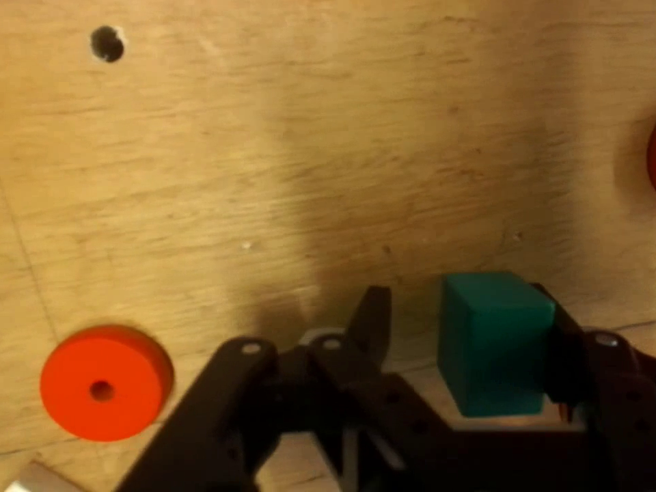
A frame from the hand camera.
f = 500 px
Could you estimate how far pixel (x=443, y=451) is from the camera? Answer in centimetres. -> 7.8 cm
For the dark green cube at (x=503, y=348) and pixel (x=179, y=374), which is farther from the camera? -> pixel (x=179, y=374)
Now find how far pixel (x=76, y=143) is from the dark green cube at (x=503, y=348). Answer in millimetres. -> 135 mm
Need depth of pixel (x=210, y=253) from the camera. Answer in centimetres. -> 15.9 cm
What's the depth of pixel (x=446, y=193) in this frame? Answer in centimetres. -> 15.5 cm
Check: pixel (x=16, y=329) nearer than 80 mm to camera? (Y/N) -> N
